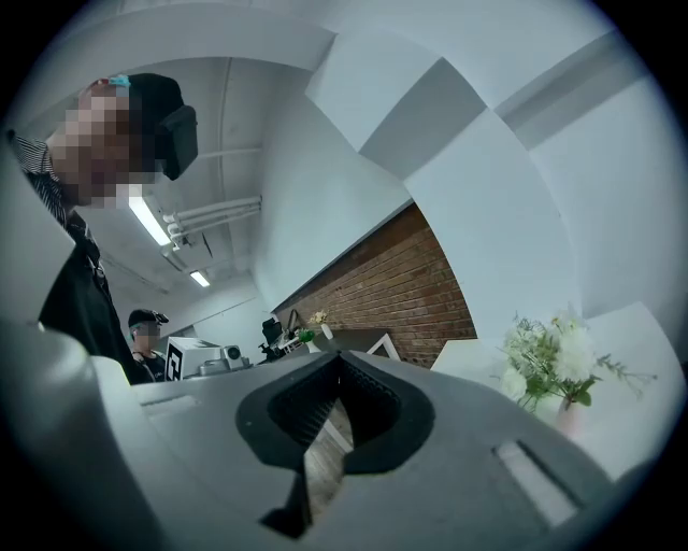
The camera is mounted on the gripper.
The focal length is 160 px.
**Question:** What distance separates the spot at (490, 262) from the camera?
**Answer:** 0.42 meters

**Question:** Ranking the spot at (214, 181) and the spot at (362, 281) by distance from the camera, which comes out farther?
**Answer:** The spot at (214, 181)

**Question:** Depth estimate for the spot at (455, 355), please.
**Answer:** 0.53 meters

